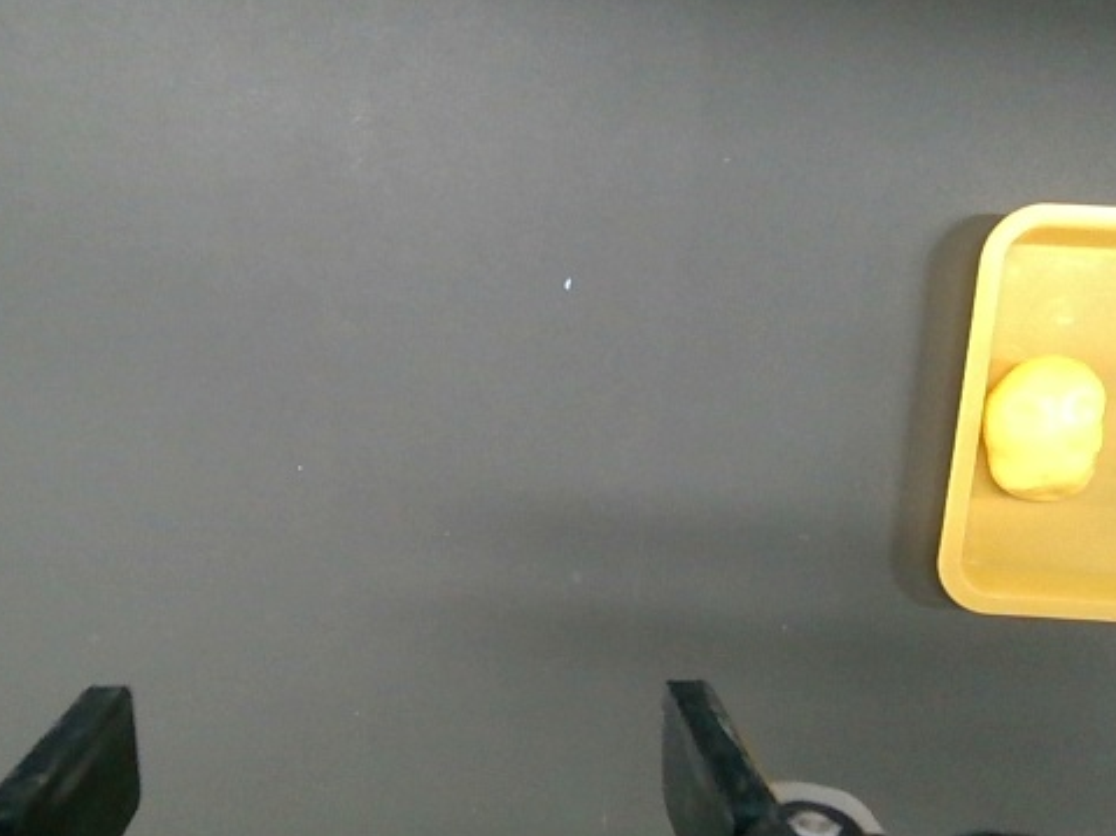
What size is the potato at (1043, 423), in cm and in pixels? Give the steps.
True span ≈ 9.0 cm
Opposite edges: (1043, 355), (1043, 499)
Span in pixels = 499 - 355 = 144 px
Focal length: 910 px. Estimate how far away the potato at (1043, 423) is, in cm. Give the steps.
Distance = focal length · true span / span in pixels = 910 · 9.0 / 144 = 56.9 cm
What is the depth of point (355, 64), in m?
0.578
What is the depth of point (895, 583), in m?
0.614
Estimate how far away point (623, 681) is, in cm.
63.3
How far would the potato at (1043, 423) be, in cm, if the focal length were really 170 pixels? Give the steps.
Distance = focal length · true span / span in pixels = 170 · 9.0 / 144 = 10.6 cm
